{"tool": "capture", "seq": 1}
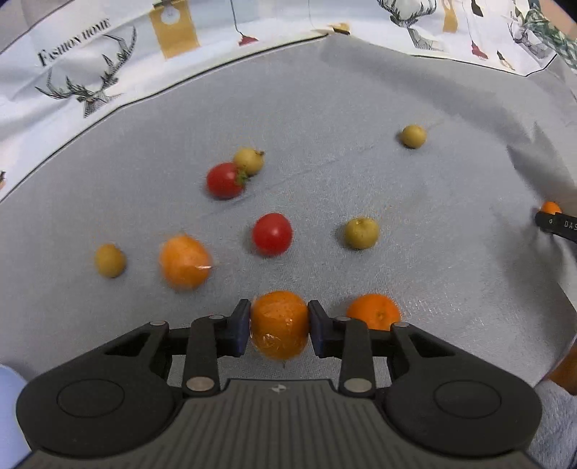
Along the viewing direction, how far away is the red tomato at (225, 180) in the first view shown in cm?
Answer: 20.9 cm
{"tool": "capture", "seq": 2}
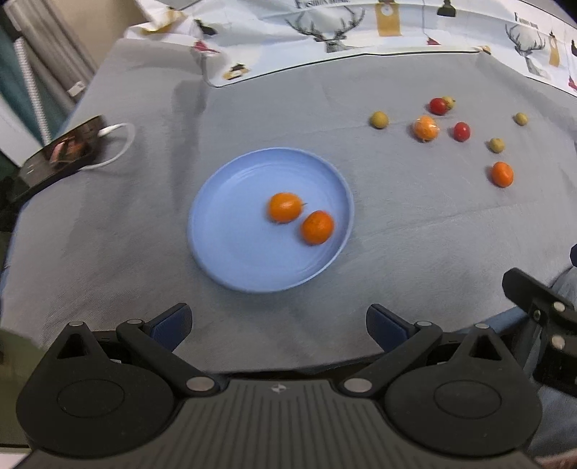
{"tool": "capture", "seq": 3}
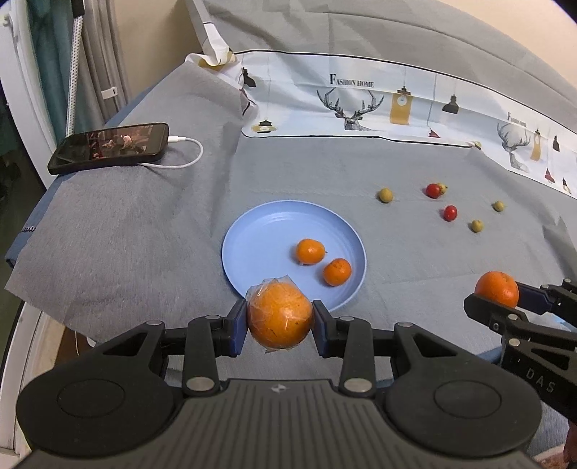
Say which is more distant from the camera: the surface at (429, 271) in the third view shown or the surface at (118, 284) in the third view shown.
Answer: The surface at (429, 271) in the third view shown
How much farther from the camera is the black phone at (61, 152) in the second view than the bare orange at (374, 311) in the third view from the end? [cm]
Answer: 7.2 cm
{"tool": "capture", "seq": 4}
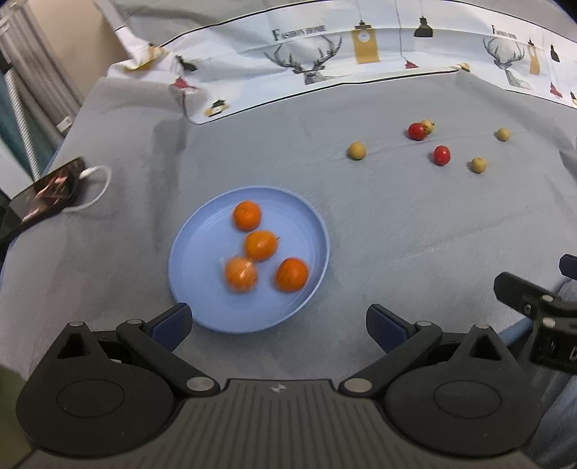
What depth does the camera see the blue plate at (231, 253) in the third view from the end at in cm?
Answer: 31.8 cm
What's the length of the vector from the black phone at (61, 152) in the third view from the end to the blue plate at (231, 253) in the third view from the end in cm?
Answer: 25.6 cm
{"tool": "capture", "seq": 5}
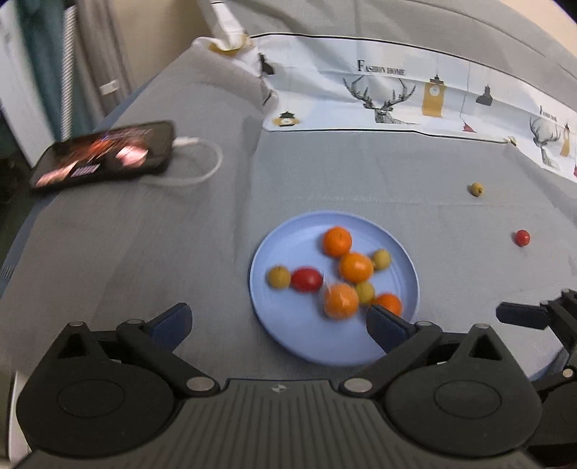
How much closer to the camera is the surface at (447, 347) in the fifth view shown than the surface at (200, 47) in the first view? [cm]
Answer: 25.3 cm
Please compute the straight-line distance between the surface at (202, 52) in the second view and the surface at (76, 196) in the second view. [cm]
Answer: 34.8 cm
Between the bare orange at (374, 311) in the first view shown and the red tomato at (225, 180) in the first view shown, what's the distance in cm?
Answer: 14.8 cm
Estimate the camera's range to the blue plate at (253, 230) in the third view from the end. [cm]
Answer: 40.0 cm
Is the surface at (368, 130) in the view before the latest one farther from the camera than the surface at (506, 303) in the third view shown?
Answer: Yes
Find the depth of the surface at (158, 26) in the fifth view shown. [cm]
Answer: 58.8 cm
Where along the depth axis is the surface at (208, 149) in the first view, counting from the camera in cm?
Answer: 24.7 cm
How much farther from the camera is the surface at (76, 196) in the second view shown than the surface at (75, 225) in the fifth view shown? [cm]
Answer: 5.6 cm
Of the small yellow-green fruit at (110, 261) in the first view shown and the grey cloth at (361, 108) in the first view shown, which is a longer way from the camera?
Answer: The grey cloth
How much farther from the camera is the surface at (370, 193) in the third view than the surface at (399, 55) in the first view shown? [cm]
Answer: 21.1 cm
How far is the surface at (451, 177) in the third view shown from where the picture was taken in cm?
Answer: 54.7 cm
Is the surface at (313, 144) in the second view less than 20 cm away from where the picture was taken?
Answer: No
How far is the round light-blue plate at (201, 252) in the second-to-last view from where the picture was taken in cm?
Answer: 34.2 cm
